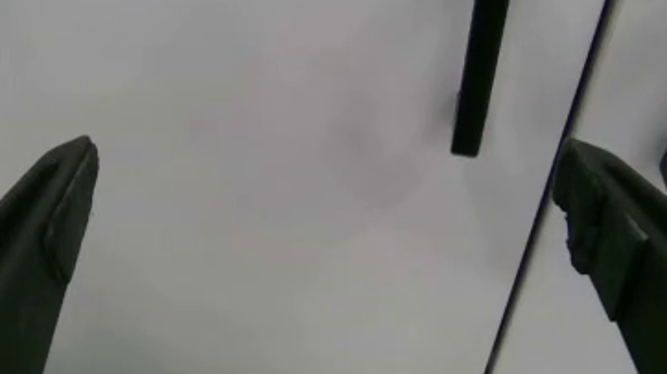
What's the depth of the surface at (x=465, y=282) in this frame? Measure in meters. 0.292m
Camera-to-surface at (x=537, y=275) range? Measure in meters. 0.277m
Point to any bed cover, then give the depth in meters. no bed cover in view
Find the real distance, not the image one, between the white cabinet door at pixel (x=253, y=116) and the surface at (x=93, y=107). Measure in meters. 0.087m
